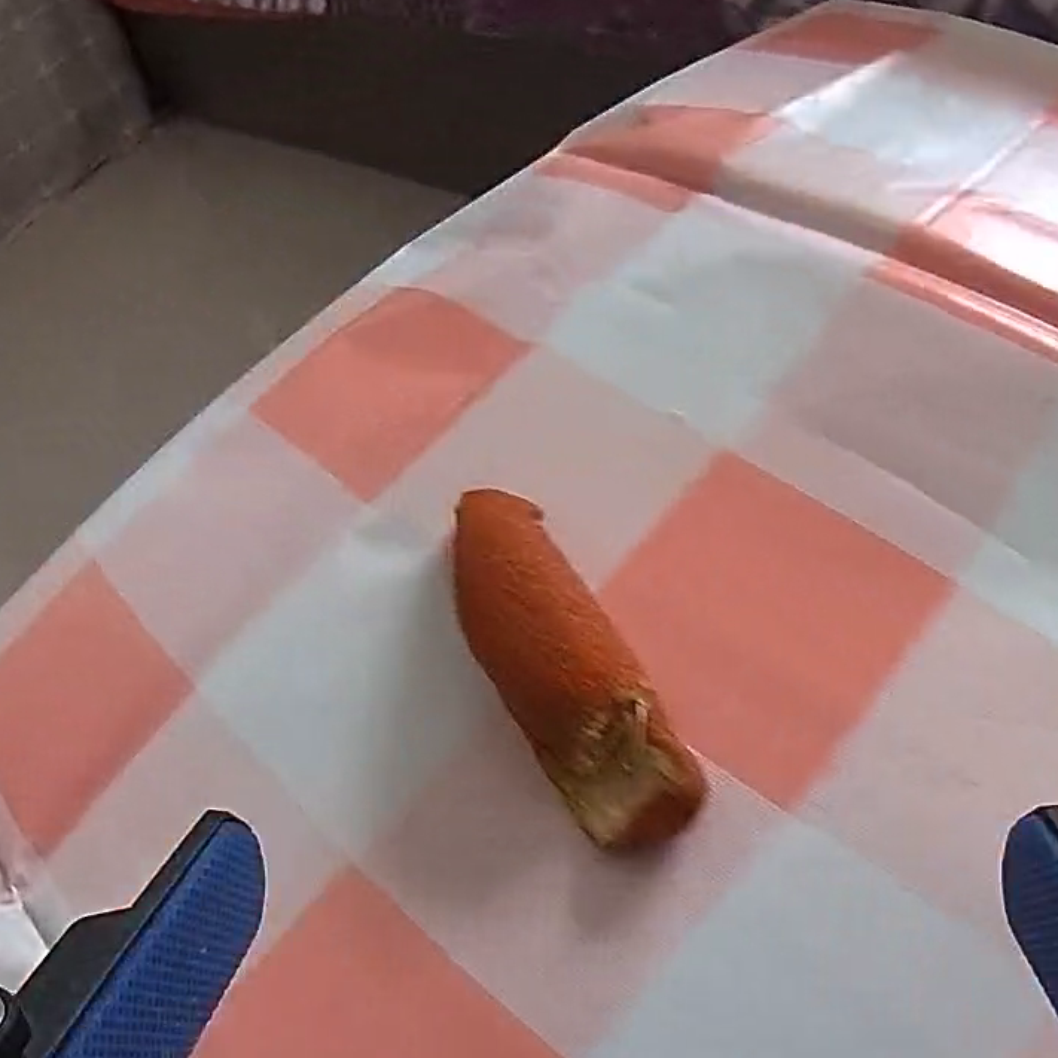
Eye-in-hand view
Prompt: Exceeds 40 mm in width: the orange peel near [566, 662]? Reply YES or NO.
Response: NO.

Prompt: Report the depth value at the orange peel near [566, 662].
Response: ~0.154 m.

